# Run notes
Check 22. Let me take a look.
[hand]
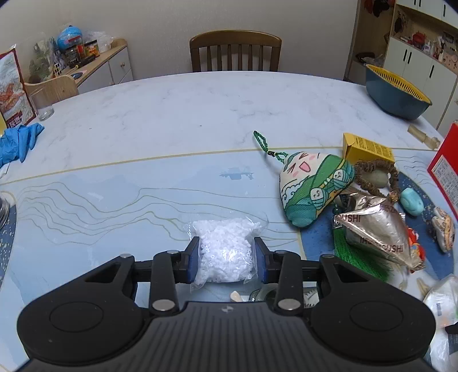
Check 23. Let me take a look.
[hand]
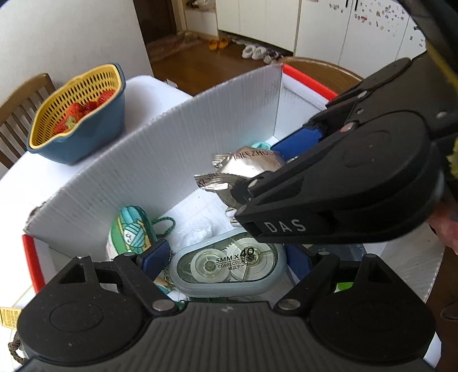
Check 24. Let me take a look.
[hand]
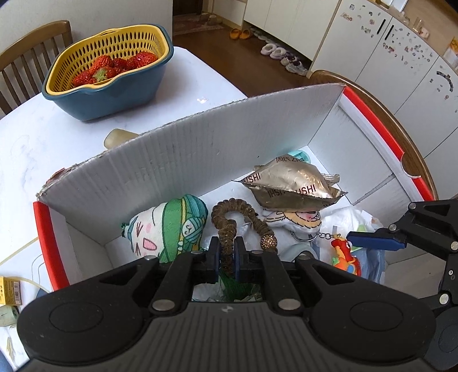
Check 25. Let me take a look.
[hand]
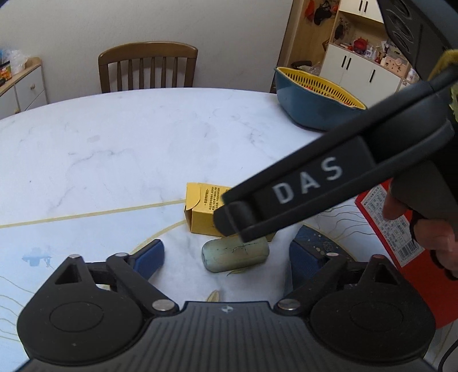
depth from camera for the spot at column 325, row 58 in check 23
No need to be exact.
Looks like 136 cm.

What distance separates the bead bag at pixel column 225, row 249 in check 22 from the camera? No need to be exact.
Its depth is about 14 cm.

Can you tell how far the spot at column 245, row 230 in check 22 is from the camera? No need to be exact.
Depth: 15 cm.

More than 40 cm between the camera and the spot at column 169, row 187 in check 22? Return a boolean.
False

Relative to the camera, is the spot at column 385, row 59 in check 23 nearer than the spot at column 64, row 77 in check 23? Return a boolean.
False

